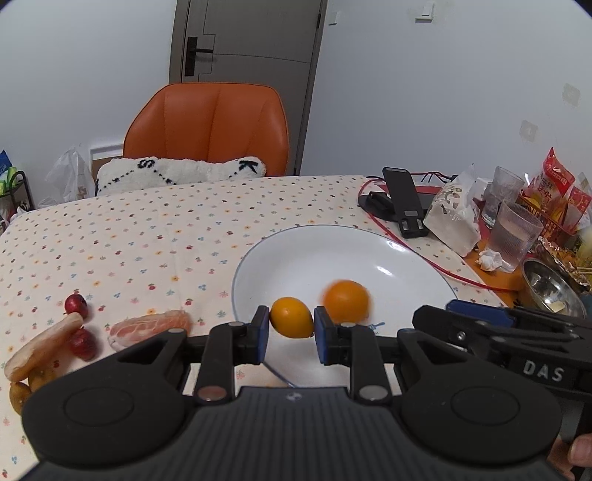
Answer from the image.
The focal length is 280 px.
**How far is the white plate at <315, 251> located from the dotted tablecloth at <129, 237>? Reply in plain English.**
Straight line: 226 mm.

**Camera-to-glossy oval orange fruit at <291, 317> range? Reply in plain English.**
Roughly 146 mm from the viewpoint.

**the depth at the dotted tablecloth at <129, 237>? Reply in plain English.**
Close to 297 mm.

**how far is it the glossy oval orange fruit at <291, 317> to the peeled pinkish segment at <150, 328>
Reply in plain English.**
Somewhere around 114 mm.

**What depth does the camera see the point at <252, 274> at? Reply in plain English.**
That's 233 mm.

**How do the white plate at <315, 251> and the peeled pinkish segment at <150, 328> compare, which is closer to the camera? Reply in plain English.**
Pretty sure it's the peeled pinkish segment.

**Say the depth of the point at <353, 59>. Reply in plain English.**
Close to 1158 mm.

